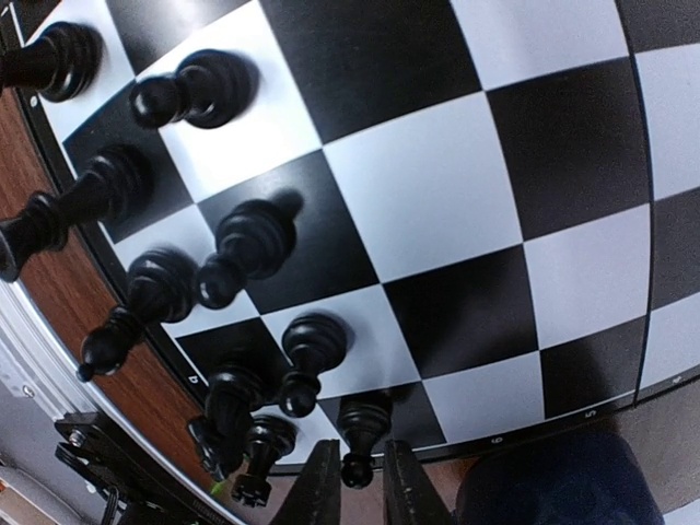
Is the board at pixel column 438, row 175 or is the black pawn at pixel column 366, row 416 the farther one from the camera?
black pawn
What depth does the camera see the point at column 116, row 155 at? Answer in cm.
6.8
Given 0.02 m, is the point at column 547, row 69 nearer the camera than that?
No
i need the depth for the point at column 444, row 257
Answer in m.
0.075
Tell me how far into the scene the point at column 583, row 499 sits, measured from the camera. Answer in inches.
3.5
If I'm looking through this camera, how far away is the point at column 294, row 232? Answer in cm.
7.6
